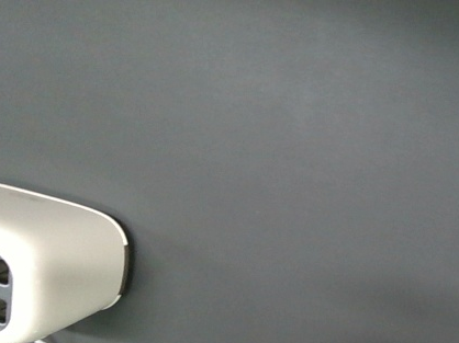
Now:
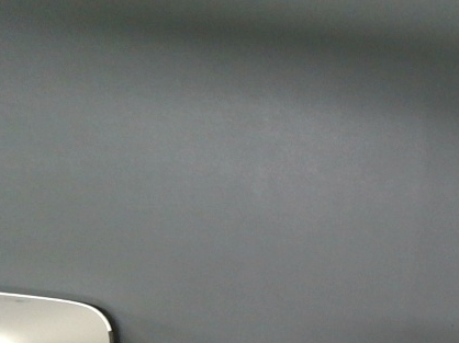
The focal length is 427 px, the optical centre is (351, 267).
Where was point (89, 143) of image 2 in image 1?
[120, 33]
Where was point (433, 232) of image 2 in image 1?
out of view
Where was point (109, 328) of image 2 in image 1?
[125, 242]
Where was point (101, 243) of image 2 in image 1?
[124, 150]
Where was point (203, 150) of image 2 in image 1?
[246, 61]
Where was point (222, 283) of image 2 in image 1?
[249, 211]
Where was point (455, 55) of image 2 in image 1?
out of view
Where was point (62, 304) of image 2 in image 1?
[77, 209]
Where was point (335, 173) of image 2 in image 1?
[388, 109]
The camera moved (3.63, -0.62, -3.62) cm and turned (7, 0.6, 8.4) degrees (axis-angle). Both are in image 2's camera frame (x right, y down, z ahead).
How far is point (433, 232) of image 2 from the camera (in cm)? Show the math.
Same point in image 1: out of view, so can't triangulate
Estimated depth ≈ 56.9 cm
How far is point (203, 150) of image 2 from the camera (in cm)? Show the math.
Same point in image 1: (246, 61)
Lens distortion: small
Corrected for the turn = (246, 61) rotated by (-7, -0.6, -8.4) degrees = (222, 138)
Parallax in x = 222 − 203 = 19 px
Pixels from centre = 222 − 351 = -129 px
Depth = (focal length × move right − pixels from centre × move ahead) / parallax = (427 × 3.63 − (-129) × (-3.62)) / 19 = (1550.01 − 466.98) / 19 = 1083.03 / 19 = 57.0 cm
